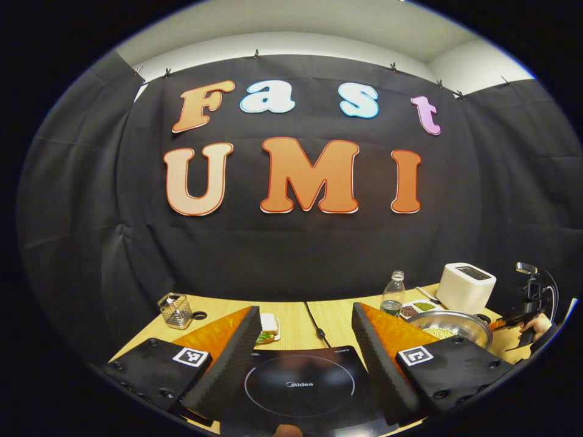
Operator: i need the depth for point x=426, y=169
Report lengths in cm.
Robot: 65 cm
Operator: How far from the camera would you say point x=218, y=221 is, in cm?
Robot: 66 cm
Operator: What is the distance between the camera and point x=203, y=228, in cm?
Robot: 66 cm
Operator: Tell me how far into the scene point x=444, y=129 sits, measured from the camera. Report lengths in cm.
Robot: 63 cm
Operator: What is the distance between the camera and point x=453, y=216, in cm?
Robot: 64 cm
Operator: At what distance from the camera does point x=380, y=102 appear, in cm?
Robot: 63 cm
